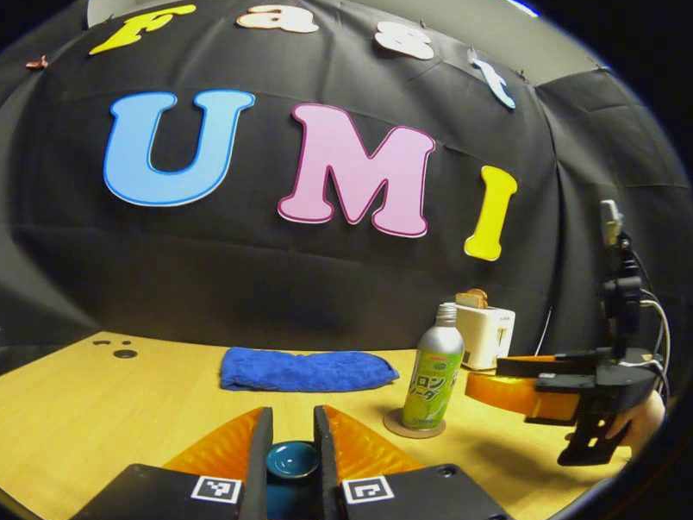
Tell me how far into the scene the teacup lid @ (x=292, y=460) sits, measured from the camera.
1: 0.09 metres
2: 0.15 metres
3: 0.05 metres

1

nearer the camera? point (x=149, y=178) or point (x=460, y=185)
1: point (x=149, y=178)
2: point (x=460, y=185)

1

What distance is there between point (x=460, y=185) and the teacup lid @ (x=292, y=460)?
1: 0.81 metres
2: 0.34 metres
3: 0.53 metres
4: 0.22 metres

1

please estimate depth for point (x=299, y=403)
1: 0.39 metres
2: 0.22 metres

1

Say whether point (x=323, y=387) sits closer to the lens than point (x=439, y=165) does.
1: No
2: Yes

2

